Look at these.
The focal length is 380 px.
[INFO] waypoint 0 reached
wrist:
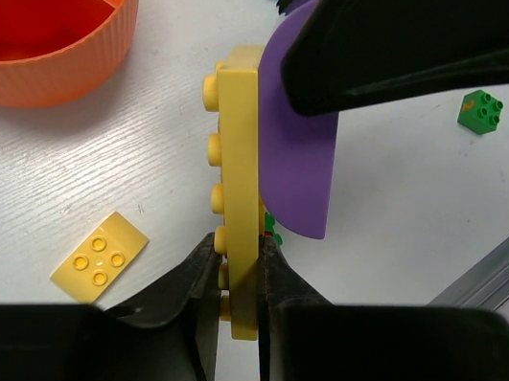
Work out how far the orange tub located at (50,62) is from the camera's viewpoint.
The depth is 188 mm.
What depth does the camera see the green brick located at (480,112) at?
The depth is 361 mm.
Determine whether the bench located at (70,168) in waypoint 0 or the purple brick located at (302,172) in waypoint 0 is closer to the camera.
Going with the purple brick.
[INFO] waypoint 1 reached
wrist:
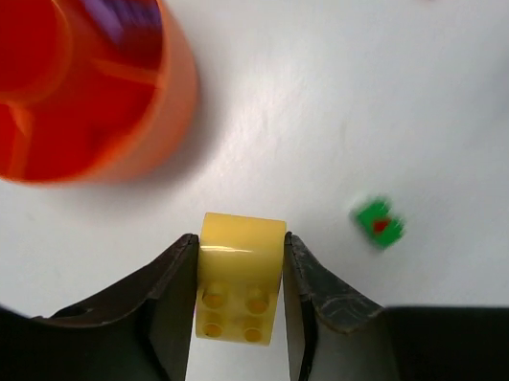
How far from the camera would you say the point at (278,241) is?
Depth: 137 mm.
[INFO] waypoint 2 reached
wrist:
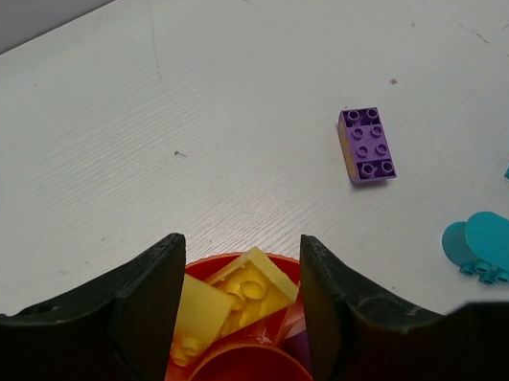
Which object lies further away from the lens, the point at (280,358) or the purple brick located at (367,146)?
The purple brick located at (367,146) is further.
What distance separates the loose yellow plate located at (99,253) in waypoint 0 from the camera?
About 249 mm from the camera.
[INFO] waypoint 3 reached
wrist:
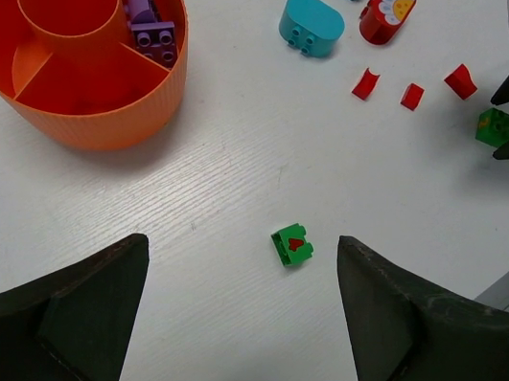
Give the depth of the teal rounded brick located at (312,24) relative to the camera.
The camera is 372 mm from the teal rounded brick located at (312,24).
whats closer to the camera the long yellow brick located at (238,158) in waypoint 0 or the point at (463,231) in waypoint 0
The long yellow brick located at (238,158) in waypoint 0 is closer to the camera.
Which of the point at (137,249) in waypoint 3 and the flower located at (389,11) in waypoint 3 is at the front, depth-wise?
The point at (137,249) in waypoint 3, by the look of it.
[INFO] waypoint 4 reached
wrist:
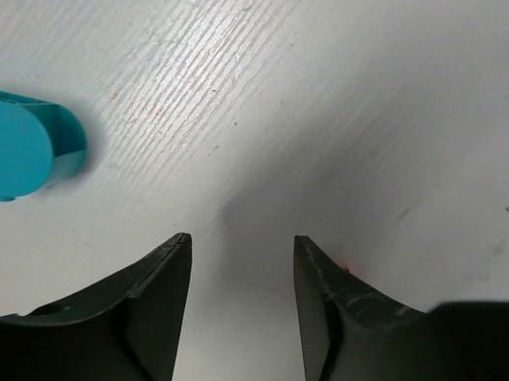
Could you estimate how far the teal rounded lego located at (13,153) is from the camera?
Depth: 151 mm.
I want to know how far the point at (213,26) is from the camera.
About 167 mm.
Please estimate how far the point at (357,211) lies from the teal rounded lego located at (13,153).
About 154 mm, straight-line.
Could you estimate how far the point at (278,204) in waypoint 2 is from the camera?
302 mm, roughly.
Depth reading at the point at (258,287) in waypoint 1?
Roughly 141 mm from the viewpoint.
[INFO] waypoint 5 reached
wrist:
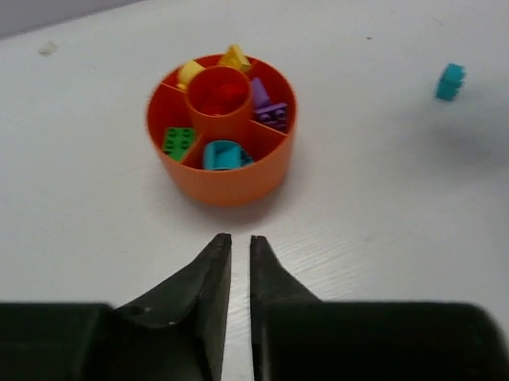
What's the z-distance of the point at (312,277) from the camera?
383 mm, roughly.
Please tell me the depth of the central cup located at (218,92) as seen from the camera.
Looks like 370 mm.
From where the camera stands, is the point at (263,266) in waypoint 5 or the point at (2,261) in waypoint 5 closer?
The point at (263,266) in waypoint 5, I think.
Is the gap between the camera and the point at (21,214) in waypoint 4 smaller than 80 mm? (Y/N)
N
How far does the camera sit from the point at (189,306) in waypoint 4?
Approximately 200 mm.
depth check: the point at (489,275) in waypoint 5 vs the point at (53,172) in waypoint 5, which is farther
The point at (53,172) in waypoint 5, I'd say.
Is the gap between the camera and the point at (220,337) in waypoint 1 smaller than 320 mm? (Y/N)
Y
